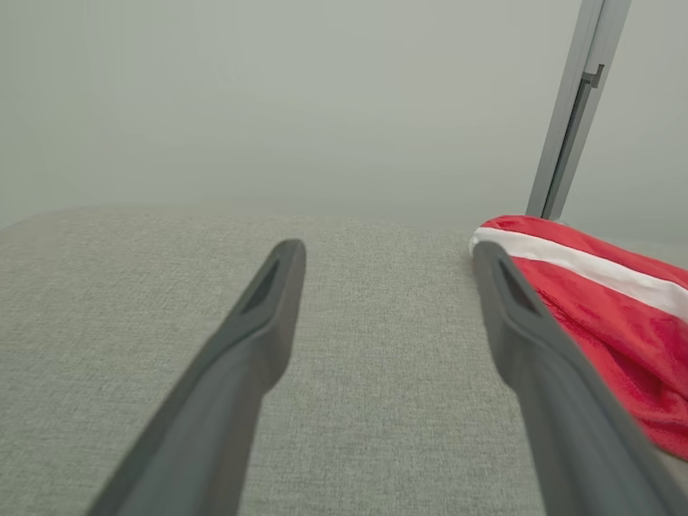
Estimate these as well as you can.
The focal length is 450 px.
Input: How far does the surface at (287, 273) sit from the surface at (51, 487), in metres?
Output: My estimate is 0.199 m.
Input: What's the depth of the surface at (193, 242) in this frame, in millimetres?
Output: It's roughly 399 mm from the lens.
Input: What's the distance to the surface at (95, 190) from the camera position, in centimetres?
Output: Maybe 79.5 cm.
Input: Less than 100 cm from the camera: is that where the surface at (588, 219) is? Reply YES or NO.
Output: YES
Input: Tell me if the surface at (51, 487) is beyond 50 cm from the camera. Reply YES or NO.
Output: NO
